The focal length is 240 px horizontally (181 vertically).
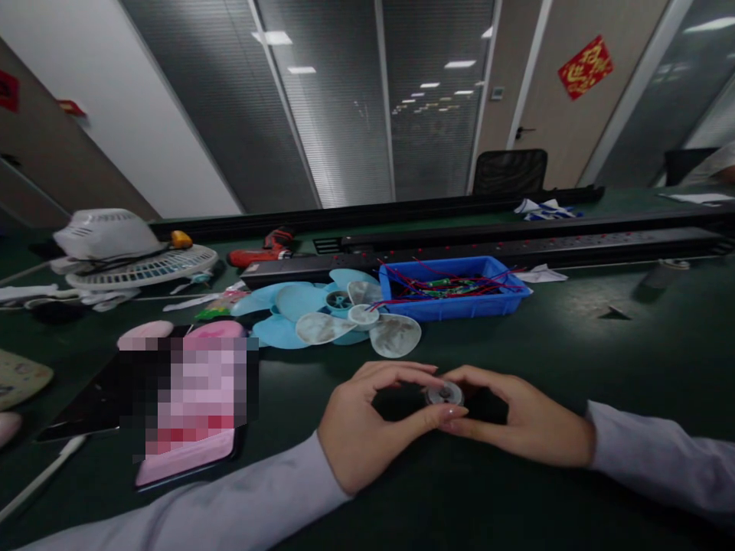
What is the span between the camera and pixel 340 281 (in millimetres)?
394

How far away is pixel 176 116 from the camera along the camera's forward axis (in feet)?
7.453

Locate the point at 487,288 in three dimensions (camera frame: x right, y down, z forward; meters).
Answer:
(0.183, 0.027, 0.347)

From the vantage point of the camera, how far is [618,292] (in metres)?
0.350

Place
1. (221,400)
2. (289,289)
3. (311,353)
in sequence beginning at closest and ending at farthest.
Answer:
(221,400) → (311,353) → (289,289)

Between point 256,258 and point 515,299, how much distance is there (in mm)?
489

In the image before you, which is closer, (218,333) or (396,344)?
(396,344)

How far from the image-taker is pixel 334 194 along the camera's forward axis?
2.814 meters

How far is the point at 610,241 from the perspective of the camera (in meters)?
0.414

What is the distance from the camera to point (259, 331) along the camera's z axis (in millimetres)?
333

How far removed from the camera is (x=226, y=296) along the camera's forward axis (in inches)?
18.38

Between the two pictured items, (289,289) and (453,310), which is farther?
(289,289)

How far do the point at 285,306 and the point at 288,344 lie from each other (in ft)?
0.219

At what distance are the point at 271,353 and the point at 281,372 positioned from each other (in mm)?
37

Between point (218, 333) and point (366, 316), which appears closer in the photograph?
point (366, 316)

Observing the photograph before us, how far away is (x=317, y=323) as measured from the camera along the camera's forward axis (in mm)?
324

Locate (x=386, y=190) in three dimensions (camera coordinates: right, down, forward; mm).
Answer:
(216, -1266, 2700)

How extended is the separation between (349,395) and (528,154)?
2.047 metres

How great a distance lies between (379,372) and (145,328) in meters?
0.365

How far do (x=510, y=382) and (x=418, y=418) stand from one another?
0.292 ft

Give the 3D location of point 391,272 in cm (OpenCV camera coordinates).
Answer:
(4.2, -0.6, 40.3)

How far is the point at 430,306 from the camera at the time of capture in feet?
1.042

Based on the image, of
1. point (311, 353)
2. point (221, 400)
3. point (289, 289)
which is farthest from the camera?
point (289, 289)
